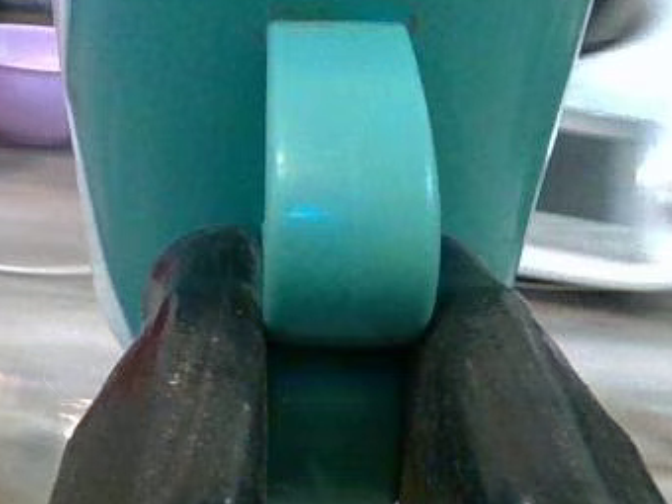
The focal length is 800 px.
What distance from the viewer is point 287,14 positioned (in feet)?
0.277

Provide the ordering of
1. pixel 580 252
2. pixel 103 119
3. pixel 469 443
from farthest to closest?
pixel 580 252
pixel 103 119
pixel 469 443

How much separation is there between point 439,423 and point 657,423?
12.51 inches

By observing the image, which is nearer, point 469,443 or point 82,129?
point 469,443

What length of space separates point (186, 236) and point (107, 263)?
0.128 feet

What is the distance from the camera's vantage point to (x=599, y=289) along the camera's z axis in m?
0.444

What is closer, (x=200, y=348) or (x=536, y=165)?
(x=200, y=348)

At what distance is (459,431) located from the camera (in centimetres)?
6.5

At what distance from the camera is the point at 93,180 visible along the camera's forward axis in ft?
0.384

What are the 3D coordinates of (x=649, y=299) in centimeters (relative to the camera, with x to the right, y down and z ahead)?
(17.4, 2.6, 47.6)

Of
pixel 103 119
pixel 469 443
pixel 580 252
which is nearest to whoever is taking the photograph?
pixel 469 443

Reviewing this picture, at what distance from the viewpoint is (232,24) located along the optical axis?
85 millimetres

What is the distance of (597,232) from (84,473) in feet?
1.358

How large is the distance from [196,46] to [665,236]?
0.404 meters

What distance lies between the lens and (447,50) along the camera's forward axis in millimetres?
89

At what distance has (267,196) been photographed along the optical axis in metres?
0.071

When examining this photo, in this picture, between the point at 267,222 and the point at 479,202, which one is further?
the point at 479,202

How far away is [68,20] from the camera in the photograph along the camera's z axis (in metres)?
0.104

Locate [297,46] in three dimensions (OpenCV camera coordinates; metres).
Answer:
(-0.004, -0.021, 0.081)

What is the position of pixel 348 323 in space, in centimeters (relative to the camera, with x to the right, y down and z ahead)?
(0.1, 0.6, 7.3)

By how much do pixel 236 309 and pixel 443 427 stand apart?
2.1 cm

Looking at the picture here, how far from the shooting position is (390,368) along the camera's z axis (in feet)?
0.259
